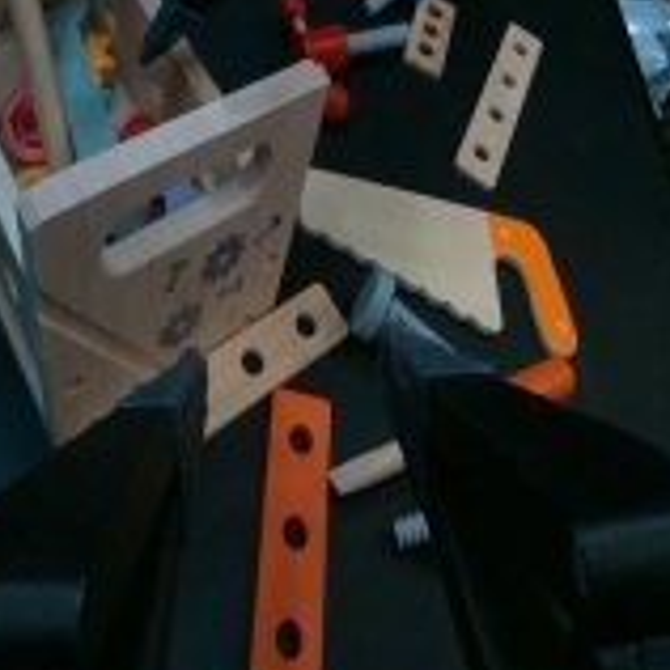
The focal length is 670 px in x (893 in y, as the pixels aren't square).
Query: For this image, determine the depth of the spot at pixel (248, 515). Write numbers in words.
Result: twenty-nine centimetres
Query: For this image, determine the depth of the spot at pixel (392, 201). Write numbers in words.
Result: thirty-nine centimetres
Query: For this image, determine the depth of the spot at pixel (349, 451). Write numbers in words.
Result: thirty-two centimetres
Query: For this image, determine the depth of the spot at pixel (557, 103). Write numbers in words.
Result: forty-seven centimetres
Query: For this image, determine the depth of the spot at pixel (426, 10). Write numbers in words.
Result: forty-seven centimetres
